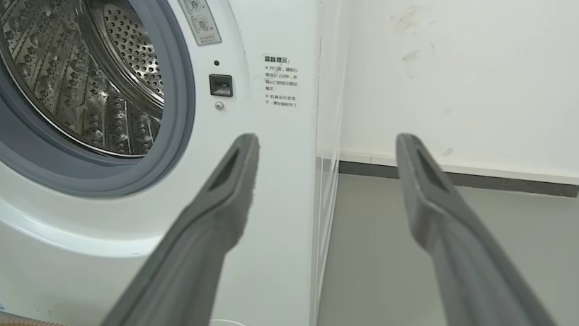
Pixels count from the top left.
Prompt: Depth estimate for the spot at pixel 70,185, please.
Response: about 47.5 cm

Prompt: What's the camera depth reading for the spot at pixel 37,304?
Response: about 62.2 cm

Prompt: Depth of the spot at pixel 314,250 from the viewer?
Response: about 45.3 cm

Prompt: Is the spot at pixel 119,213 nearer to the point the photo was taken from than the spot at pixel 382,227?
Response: yes

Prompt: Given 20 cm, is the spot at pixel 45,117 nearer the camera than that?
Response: no

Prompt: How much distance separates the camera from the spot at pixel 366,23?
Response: about 84.4 cm

